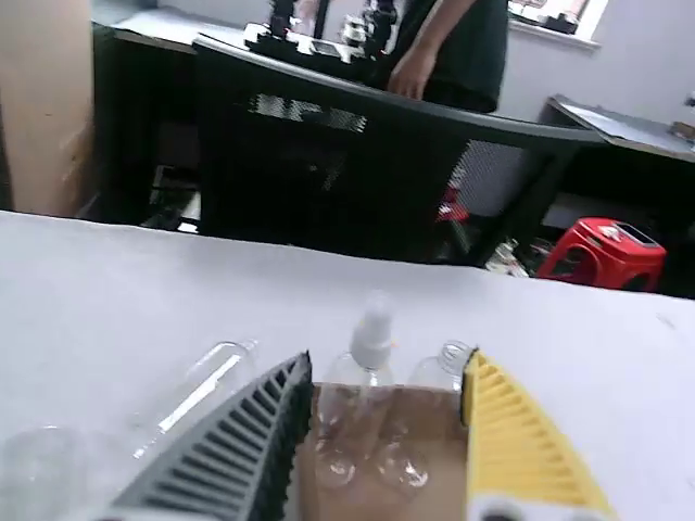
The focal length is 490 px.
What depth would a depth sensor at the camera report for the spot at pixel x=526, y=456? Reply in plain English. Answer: In this image, the depth of the spot at pixel x=526, y=456 is roughly 9.1 cm.
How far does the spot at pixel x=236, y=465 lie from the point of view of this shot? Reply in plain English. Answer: In this image, the depth of the spot at pixel x=236, y=465 is roughly 8.6 cm.
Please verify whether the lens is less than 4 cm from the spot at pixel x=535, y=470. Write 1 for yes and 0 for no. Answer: 0
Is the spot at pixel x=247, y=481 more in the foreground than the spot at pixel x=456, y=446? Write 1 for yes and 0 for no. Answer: 1
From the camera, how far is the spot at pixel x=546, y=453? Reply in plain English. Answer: Seen from the camera, the spot at pixel x=546, y=453 lies at a depth of 9.1 cm.
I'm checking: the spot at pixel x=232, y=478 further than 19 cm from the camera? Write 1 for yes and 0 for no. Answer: 0
